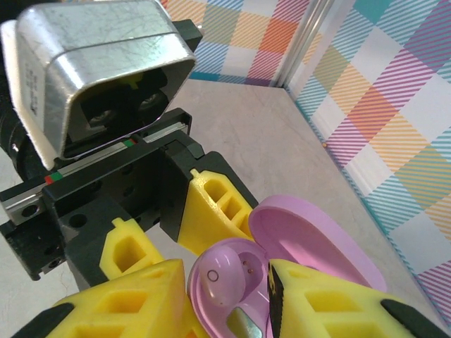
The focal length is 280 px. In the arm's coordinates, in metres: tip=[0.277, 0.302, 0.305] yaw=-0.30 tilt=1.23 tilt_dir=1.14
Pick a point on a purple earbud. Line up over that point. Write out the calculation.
Purple earbud: pixel (223, 281)
Spot straight below the gripper: (222, 278)
Offset right in the picture: about 0.001 m
Offset up in the picture: about -0.001 m
Picture right, in the arm's axes = (cos(yaw), sin(yaw)) = (cos(-0.30), sin(-0.30)) = (0.955, -0.296)
Picture up, in the arm's axes = (-sin(yaw), cos(yaw)) = (0.296, 0.955)
Move = offset right * picture right + offset up * picture up = 0.001 * (0.955, -0.296) + (-0.001) * (0.296, 0.955) = (0.001, -0.001) m
Target = tip + move = (0.277, 0.302) + (0.001, -0.001) = (0.278, 0.301) m
Length of the move = sqrt(0.001^2 + (-0.001)^2) = 0.001 m
Lined up before moving (within 0.02 m)? 0.001 < 0.02, so yes
